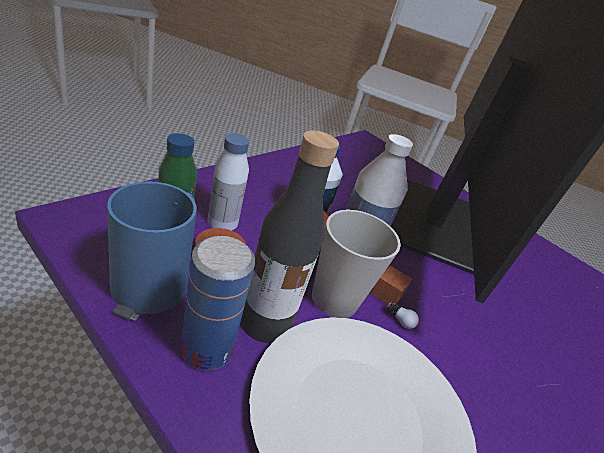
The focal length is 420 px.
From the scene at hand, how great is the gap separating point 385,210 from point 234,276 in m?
0.250

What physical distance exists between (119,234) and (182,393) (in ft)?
0.518

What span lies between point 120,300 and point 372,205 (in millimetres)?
307

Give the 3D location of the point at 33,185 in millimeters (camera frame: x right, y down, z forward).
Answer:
(-945, -144, 1469)

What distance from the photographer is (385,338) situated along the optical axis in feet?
1.589

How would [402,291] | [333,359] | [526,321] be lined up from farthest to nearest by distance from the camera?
[526,321], [402,291], [333,359]

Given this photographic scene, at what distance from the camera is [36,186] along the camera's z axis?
1.468m

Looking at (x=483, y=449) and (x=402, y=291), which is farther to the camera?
(x=402, y=291)

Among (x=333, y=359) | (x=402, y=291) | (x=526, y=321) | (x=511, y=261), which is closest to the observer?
(x=511, y=261)

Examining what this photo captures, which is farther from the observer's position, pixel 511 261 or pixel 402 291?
pixel 402 291

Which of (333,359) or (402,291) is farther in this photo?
(402,291)

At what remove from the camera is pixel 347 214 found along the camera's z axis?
1.637 feet

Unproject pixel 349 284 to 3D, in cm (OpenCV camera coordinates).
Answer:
(5.2, 6.4, 46.6)

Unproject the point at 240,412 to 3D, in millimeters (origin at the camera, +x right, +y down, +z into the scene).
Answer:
(-57, 171, 388)

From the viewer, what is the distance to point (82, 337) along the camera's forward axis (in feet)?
3.496

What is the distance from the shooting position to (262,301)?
42.1 cm

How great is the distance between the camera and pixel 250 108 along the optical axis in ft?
8.084

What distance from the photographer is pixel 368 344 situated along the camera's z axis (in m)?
0.476

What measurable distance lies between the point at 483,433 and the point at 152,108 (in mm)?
2131

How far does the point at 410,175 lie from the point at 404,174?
0.375 metres

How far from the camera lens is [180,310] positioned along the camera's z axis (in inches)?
18.14

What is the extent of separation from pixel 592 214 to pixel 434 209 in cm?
230.6

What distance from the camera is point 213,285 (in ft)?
1.109
